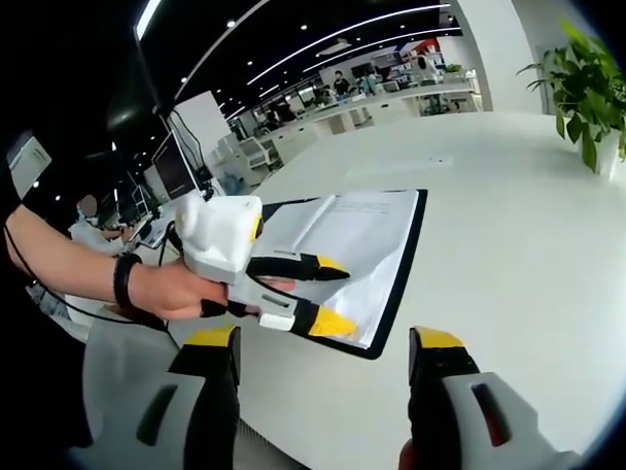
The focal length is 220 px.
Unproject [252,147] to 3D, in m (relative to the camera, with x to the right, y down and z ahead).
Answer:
(-0.970, -1.390, 3.196)

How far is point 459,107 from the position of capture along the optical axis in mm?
2745

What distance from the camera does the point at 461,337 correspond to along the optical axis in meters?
0.16

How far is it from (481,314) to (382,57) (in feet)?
17.82

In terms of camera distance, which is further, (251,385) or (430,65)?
(430,65)

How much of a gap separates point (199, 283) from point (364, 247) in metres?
0.22

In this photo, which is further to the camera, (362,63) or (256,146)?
(362,63)

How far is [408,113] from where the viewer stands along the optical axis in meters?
1.95

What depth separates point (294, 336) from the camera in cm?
24.8

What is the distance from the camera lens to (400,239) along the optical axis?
29.3 cm

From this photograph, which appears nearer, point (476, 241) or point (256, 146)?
point (476, 241)

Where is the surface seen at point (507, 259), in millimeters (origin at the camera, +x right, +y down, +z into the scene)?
(237, 29, 186)

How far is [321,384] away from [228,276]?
0.468ft

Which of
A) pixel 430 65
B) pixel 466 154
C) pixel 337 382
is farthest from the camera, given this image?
pixel 430 65

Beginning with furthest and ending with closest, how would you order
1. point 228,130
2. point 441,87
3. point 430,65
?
point 228,130, point 430,65, point 441,87

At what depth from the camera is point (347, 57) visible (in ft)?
13.65

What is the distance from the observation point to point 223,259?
0.17 m

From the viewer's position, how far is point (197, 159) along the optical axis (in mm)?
3956

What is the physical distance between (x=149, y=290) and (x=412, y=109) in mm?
2989

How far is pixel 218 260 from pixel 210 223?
3.2 cm

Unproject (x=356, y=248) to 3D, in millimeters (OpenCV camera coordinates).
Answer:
(64, 20, 314)

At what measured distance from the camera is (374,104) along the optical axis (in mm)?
2019

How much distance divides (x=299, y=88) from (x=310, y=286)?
19.320 ft
